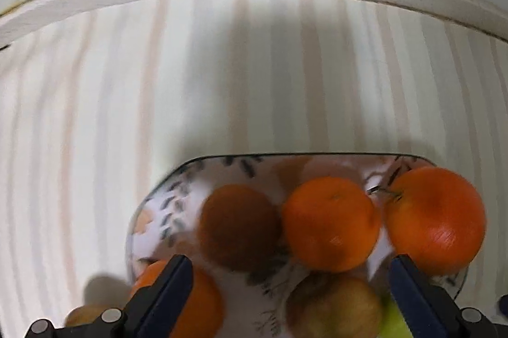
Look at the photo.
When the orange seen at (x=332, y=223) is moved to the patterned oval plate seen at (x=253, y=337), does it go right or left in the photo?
left
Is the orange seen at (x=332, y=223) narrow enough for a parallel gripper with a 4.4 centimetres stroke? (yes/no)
no
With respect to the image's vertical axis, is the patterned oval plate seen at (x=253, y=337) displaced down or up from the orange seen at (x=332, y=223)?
down
